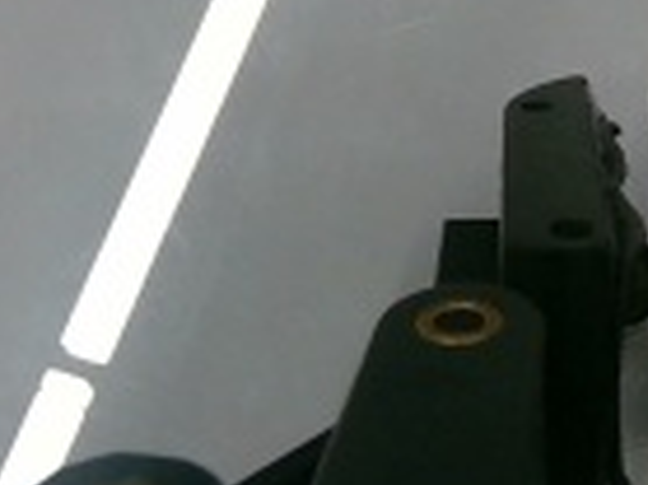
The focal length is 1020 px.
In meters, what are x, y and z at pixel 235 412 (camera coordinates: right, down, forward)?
(-0.009, 0.019, 0.122)

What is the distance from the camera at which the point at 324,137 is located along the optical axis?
0.135 meters

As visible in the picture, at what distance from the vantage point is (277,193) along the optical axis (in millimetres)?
137

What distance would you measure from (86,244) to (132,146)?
0.014 meters

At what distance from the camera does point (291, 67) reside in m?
0.140

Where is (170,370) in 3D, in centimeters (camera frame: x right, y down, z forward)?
(-1.8, 1.6, 13.4)

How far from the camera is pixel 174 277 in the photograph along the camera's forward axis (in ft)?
0.454

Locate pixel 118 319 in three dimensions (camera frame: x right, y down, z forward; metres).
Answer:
(-0.025, 0.010, 0.139)

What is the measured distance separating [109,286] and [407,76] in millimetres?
47

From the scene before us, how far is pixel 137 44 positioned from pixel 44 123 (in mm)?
16

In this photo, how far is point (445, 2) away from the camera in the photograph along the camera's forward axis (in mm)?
138

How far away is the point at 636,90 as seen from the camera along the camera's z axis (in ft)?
0.399

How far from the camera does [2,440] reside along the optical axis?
0.452 ft

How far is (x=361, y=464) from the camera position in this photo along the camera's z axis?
0.216 feet

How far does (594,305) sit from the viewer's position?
0.268ft

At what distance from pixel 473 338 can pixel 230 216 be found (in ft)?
0.219
